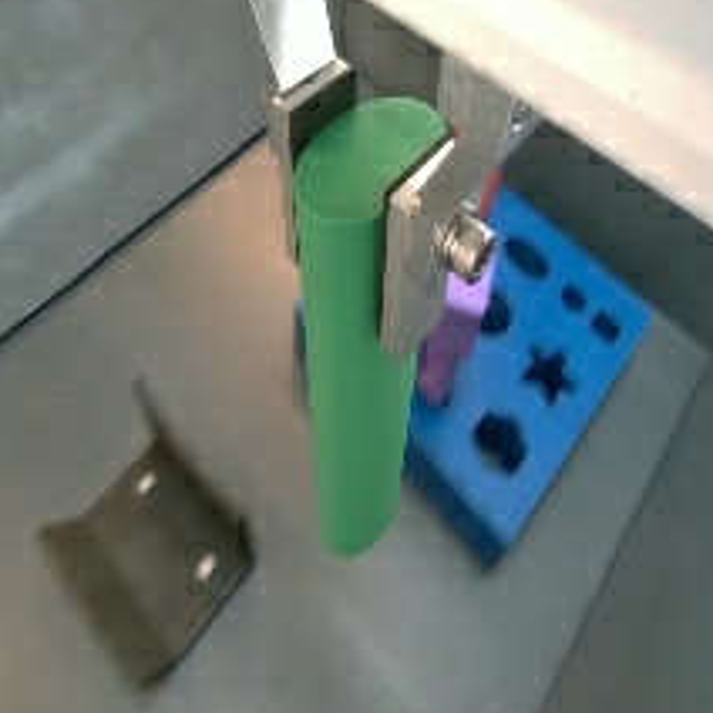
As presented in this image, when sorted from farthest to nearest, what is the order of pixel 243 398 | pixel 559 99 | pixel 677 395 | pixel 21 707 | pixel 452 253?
pixel 677 395, pixel 243 398, pixel 21 707, pixel 452 253, pixel 559 99

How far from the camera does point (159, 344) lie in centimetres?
48.8

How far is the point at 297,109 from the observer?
131mm

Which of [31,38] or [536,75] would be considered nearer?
[536,75]

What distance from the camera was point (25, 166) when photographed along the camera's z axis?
0.485 m

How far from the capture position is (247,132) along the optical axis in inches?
24.02

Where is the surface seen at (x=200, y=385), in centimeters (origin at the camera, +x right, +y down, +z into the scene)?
(-14.3, 2.0, 47.3)

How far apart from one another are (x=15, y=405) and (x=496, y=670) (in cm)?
43.6

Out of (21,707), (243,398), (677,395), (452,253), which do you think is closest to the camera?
(452,253)

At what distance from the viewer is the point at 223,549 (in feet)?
1.321

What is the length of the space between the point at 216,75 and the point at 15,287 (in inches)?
10.68

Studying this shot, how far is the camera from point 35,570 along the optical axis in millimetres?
392

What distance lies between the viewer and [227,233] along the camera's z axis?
55.3 cm

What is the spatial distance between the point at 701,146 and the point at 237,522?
339mm

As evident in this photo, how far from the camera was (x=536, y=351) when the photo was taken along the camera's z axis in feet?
1.494

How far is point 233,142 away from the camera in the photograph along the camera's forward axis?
1.969ft

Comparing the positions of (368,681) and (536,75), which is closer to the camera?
(536,75)

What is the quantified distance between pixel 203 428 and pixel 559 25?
1.385 feet

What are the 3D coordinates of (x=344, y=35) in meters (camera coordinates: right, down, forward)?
(-0.015, -0.301, 0.663)

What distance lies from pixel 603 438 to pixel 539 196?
0.703ft

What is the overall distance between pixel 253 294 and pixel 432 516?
9.30 inches

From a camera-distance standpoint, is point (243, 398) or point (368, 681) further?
point (243, 398)

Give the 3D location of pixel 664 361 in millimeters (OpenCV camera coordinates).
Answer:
(299, 4, 519)
